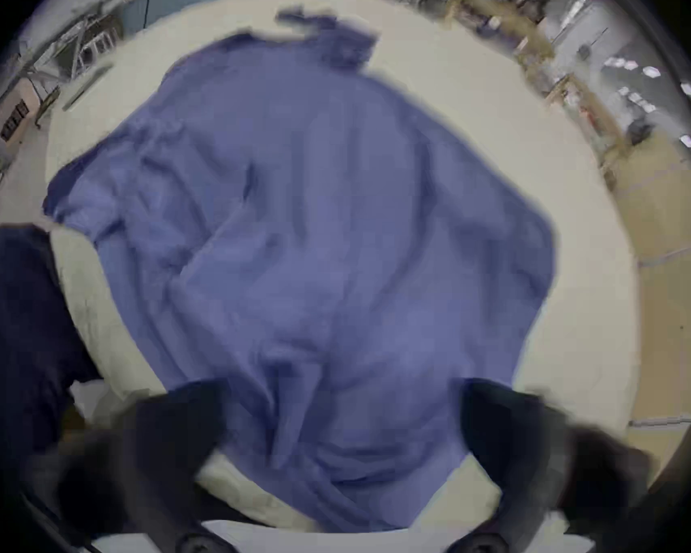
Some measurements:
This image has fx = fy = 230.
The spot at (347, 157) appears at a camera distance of one hundred seventy-two millimetres.
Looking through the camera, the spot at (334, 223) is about one hundred fifty-seven millimetres away.
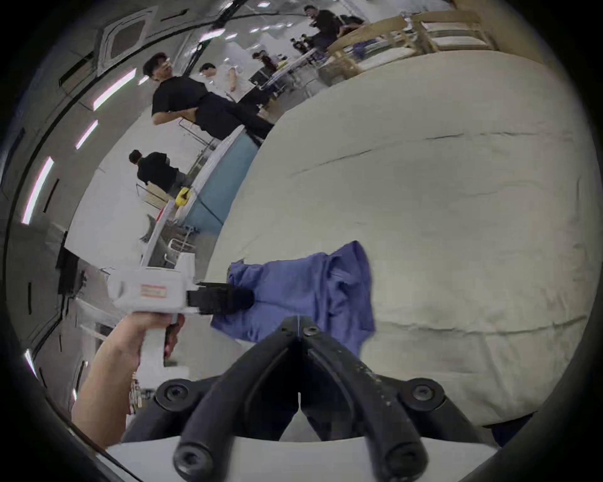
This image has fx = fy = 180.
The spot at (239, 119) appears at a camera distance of one thousand one hundred fifty-three millimetres.
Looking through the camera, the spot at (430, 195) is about two hundred twenty-six millimetres away.
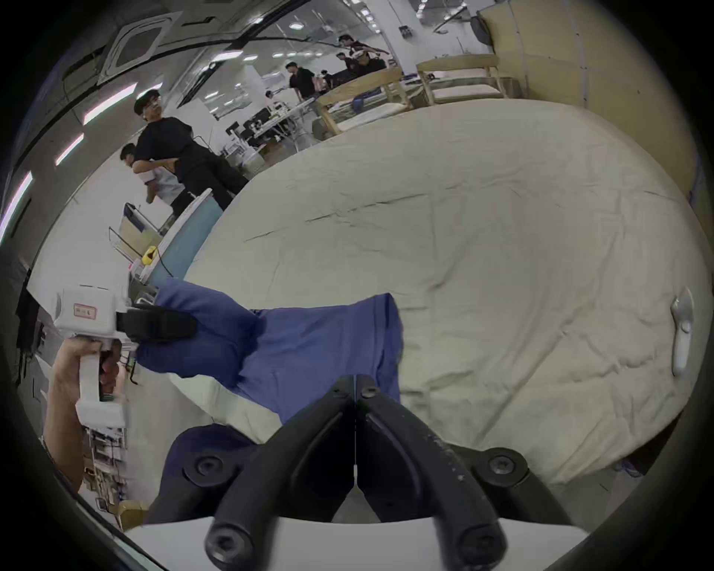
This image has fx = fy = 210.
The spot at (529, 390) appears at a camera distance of one hundred forty-eight millimetres.
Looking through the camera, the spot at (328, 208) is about four hundred seventy millimetres away.
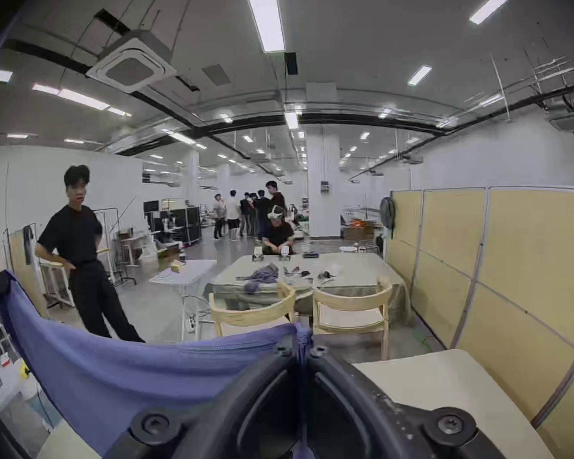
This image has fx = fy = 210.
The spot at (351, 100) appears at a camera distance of six thousand one hundred fifty-one millimetres.
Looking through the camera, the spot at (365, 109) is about five thousand eight hundred sixty-five millimetres away.
